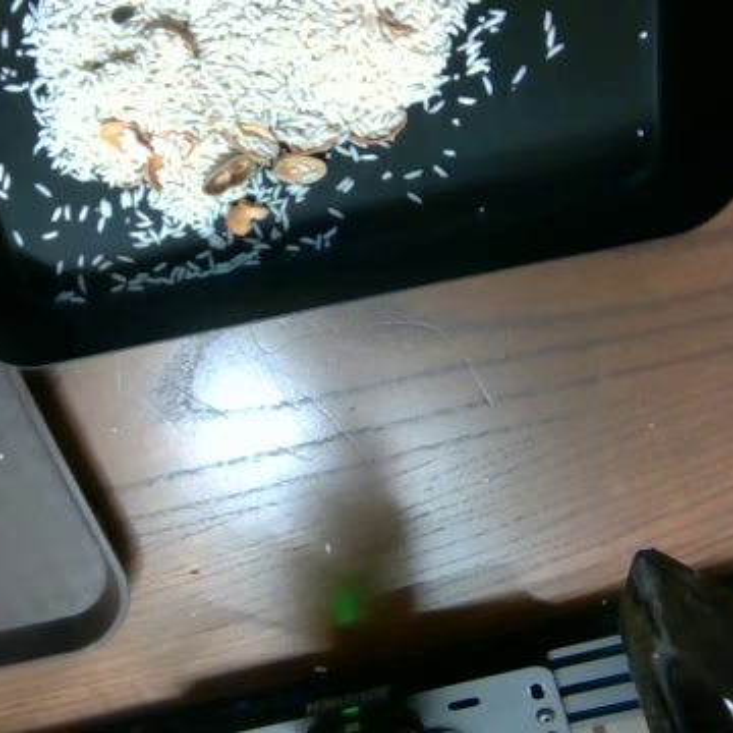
**Question:** Ignoring left-right and up-down, how far ahead of the fingers along the gripper's axis is the black tray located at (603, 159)?
[A] 31 cm [B] 53 cm [C] 18 cm [D] 10 cm
**Answer:** C

**Question:** How much do the fingers need to go left or right to get in line with the black tray?
[A] 11 cm right [B] 11 cm left
**Answer:** A

**Question:** Report the black tray's offset above or below the gripper's aim line in the gripper's own frame.
[A] 4 cm up [B] 4 cm down
**Answer:** A

